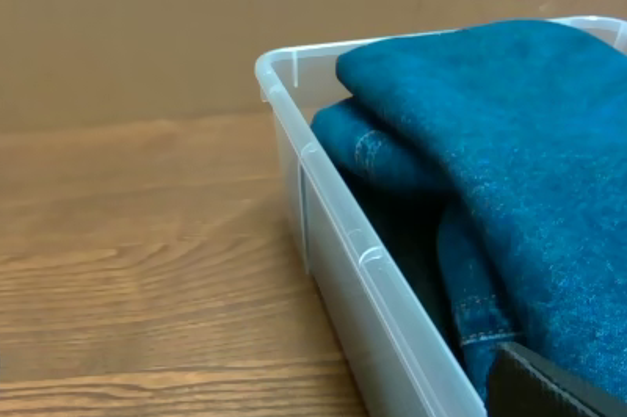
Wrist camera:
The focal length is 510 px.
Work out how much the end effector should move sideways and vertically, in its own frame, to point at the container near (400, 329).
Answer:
right: 49 millimetres; down: 36 millimetres
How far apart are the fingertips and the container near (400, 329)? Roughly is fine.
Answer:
78 millimetres
